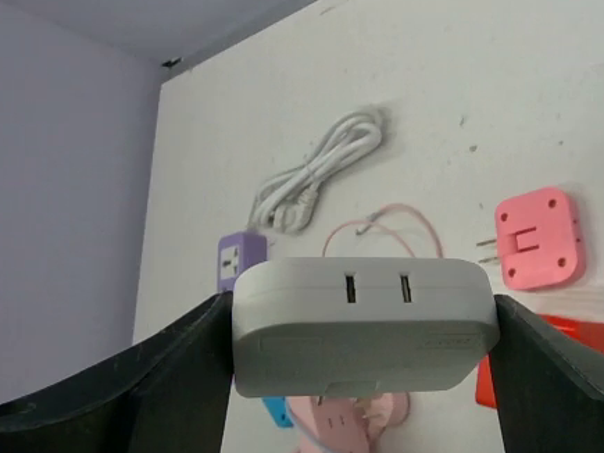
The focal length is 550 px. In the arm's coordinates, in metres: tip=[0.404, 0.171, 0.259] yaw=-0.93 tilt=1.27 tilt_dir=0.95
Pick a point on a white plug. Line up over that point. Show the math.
White plug: at (322, 325)
Going straight down, the gripper lands at: (364, 309)
Gap right in the image: about 0.013 m (measured parallel to the ground, though from here the point appears left of the landing spot)
Gap up in the image: about -0.008 m
Image right, in the arm's axes = (cos(yaw), sin(yaw)) = (cos(-0.93), sin(-0.93)) = (0.598, -0.802)
Image up, in the arm's axes = (-sin(yaw), cos(yaw)) = (0.802, 0.598)
Move = gap right * image right + gap up * image up = 0.013 * (0.598, -0.802) + (-0.008) * (0.802, 0.598) = (0.001, -0.015) m
Goal = tip + move = (0.404, 0.171) + (0.001, -0.015) = (0.405, 0.156) m
Length of the move = sqrt(0.001^2 + (-0.015)^2) = 0.015 m
Lined up before moving (within 0.02 m)? 0.015 < 0.02, so yes
